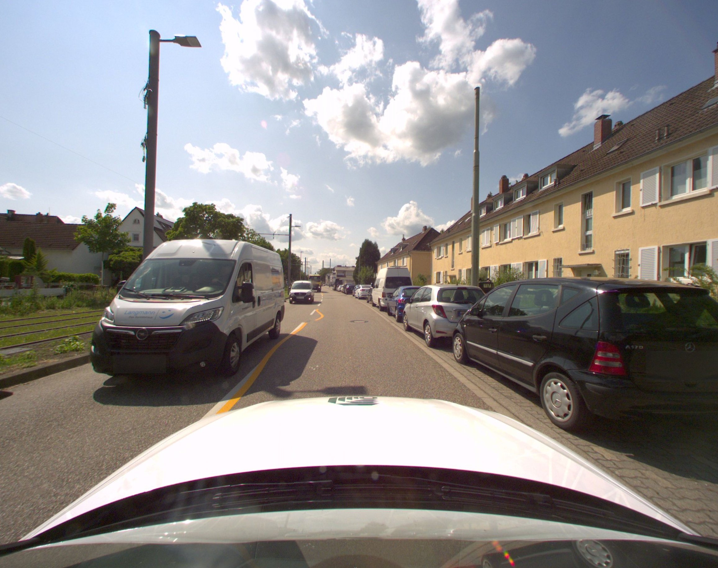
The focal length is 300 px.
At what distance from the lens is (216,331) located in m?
4.83

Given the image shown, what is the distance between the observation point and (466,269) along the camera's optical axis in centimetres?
2724

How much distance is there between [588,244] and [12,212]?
244 ft

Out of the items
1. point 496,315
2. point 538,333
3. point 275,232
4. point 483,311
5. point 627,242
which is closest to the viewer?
point 538,333

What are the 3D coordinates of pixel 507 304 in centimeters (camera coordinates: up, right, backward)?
(-29, 210, -436)

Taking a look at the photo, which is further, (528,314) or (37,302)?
(37,302)

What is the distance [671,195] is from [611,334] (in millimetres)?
12699

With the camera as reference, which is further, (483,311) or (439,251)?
(439,251)

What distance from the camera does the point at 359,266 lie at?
78703mm

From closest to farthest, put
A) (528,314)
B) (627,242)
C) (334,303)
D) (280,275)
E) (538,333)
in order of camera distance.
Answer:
1. (538,333)
2. (528,314)
3. (280,275)
4. (627,242)
5. (334,303)

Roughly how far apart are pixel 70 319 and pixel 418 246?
129ft

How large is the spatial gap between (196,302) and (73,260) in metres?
39.2

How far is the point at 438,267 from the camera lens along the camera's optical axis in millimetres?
34543

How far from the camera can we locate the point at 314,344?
7467 mm

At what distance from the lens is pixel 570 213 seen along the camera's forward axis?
15569 mm

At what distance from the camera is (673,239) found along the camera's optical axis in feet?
36.2

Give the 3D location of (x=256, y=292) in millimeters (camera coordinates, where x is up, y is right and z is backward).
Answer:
(-167, -2012, -5813)

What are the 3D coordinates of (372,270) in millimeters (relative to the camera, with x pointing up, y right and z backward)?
(3150, 3009, -70658)

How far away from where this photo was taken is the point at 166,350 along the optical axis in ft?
15.4

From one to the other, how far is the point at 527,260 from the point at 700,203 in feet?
29.0

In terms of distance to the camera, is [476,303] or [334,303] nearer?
[476,303]

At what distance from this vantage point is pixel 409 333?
921 centimetres

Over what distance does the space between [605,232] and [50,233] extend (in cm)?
4935
